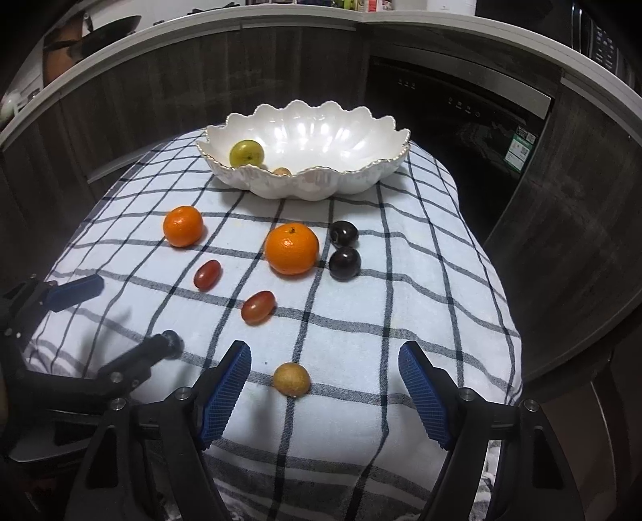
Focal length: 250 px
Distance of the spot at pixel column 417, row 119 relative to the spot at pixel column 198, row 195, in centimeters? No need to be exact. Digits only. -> 57
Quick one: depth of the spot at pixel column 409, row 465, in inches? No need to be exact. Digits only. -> 4
